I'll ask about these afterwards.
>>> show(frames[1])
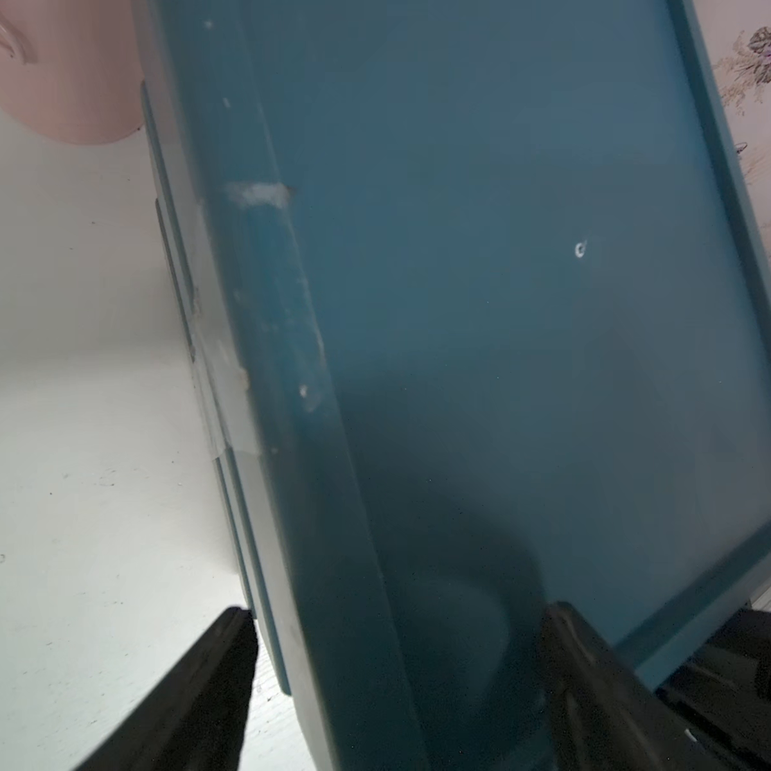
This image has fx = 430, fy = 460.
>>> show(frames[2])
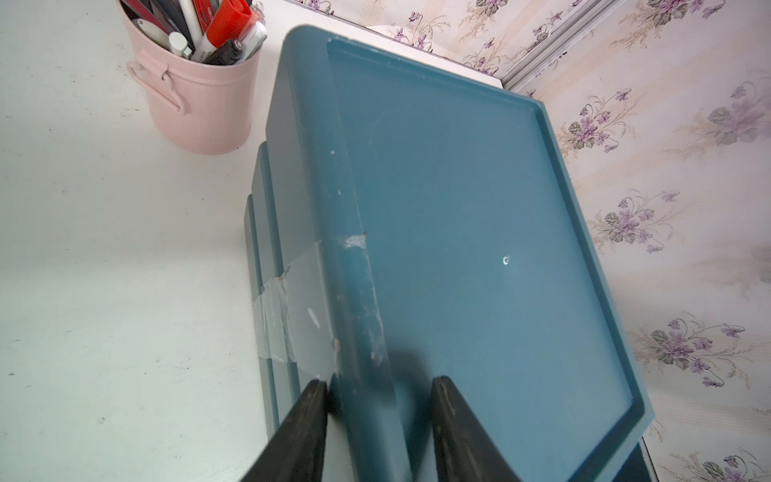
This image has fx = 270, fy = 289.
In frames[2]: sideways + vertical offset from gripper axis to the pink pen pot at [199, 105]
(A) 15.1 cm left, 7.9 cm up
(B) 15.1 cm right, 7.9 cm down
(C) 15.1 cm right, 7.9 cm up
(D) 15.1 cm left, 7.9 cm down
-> A
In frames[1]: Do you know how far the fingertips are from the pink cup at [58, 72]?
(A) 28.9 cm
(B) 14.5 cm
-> A
